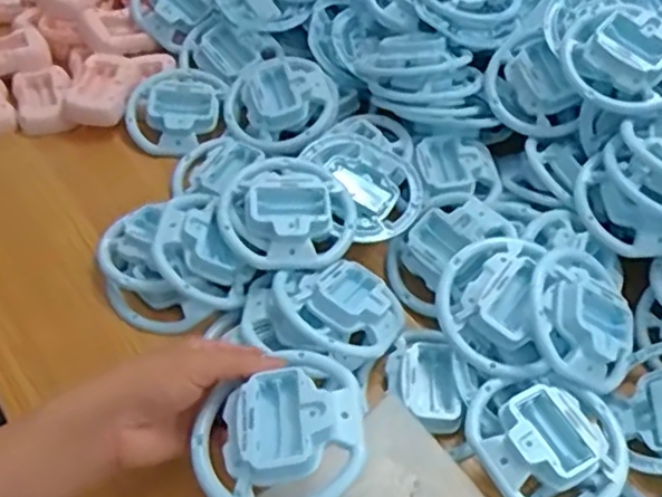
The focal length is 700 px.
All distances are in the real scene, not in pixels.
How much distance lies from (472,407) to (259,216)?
0.203 m

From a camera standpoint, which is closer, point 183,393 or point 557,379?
point 183,393

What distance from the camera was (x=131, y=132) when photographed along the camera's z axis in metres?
0.650

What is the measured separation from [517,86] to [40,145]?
0.438 m

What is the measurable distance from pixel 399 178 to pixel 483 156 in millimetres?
75

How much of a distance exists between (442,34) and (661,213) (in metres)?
0.256

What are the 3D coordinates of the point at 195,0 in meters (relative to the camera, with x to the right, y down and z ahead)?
(-0.139, -0.255, 0.726)

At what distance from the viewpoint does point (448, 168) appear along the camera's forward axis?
59.4 centimetres

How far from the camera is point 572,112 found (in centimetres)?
59.5

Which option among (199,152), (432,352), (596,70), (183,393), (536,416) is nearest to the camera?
(183,393)

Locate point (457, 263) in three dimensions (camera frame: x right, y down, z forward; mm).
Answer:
(92, 11, 507)

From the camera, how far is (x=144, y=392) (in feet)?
1.288

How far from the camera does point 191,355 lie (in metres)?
0.407

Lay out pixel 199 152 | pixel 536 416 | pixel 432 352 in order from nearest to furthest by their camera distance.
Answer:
pixel 536 416, pixel 432 352, pixel 199 152

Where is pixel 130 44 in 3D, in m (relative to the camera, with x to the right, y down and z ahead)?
(-0.204, -0.208, 0.719)

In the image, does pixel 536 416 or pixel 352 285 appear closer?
pixel 536 416

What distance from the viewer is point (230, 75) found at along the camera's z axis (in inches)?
26.85

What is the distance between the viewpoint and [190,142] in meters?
0.647

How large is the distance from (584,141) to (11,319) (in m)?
0.474

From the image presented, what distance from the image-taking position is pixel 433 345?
50.5 cm

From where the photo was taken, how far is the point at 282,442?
15.28 inches

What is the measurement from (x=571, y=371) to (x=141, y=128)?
1.452 ft

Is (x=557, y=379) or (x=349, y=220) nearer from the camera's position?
(x=557, y=379)
